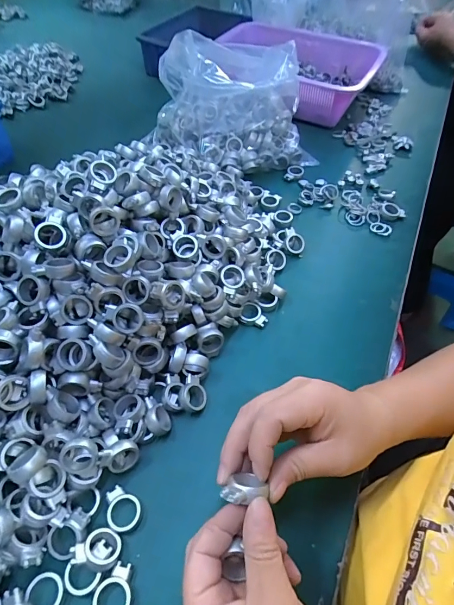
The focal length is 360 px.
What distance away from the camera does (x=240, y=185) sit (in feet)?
1.64

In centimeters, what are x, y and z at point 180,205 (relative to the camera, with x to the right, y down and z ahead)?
(-4.9, -10.1, 37.9)

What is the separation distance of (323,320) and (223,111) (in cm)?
35.6

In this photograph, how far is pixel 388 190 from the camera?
0.52 m

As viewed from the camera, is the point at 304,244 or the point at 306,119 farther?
the point at 306,119

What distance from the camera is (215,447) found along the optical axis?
0.32m

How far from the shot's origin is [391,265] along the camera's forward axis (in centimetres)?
45.4

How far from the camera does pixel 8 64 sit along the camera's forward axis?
700mm

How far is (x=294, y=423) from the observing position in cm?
22.9

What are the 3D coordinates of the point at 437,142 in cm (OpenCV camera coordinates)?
(34.3, -26.1, 59.4)

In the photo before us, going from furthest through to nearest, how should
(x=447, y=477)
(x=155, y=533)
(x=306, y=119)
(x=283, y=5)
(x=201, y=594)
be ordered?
(x=283, y=5) → (x=306, y=119) → (x=155, y=533) → (x=447, y=477) → (x=201, y=594)

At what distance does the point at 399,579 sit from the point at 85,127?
2.587 ft

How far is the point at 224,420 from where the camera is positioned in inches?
13.18

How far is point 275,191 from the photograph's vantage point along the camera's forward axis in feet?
1.72

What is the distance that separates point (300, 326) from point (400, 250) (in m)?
0.18

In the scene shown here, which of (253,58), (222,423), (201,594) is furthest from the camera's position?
(253,58)

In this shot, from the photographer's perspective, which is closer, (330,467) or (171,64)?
(330,467)

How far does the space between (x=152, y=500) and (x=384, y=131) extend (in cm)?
63.9

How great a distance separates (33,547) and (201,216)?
31.7cm

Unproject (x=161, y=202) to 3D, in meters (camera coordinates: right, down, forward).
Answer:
(-0.066, -0.100, 0.365)

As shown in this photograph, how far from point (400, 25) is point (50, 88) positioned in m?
0.68

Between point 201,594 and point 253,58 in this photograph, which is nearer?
point 201,594

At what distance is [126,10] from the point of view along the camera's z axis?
0.90m
